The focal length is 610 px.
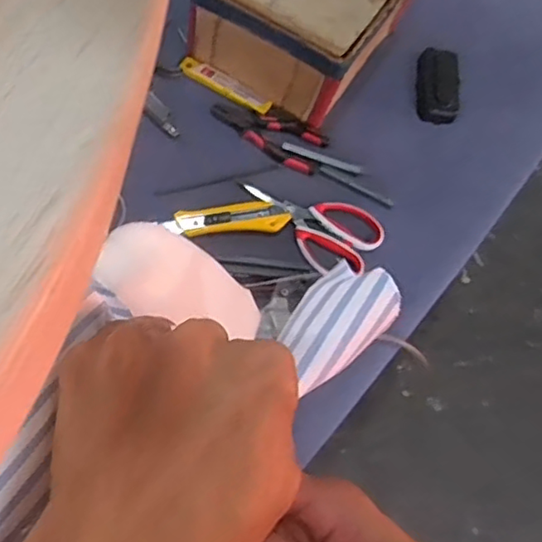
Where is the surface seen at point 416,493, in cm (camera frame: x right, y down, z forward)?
(32.4, 51.8, 146.3)

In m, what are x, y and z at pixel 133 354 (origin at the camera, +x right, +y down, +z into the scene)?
(-0.043, 0.026, 0.182)

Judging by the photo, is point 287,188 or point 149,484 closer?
point 149,484

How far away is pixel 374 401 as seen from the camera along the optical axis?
150.2cm

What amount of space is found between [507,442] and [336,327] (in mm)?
1427

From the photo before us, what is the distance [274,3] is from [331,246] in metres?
0.294

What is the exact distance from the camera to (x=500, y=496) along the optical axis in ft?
4.894

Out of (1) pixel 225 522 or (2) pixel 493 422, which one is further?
(2) pixel 493 422

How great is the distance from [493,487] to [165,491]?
1.493m

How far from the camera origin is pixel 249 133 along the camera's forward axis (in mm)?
821

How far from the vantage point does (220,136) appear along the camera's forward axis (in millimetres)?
810

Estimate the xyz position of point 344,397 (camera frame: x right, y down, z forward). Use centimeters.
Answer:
(8.3, 15.5, 75.8)

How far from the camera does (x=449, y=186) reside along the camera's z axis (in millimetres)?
874

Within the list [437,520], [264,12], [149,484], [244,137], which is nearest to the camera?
[149,484]

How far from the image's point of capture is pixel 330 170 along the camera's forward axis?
0.823m

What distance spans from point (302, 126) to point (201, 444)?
705 millimetres

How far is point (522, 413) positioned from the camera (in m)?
1.558

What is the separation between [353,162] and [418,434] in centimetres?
88.2

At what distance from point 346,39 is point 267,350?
639 millimetres

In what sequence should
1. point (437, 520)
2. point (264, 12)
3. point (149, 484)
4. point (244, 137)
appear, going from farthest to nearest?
point (437, 520) → point (244, 137) → point (264, 12) → point (149, 484)

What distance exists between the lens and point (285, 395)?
0.623ft

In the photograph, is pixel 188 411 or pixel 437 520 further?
pixel 437 520

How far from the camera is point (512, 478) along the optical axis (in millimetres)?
1504
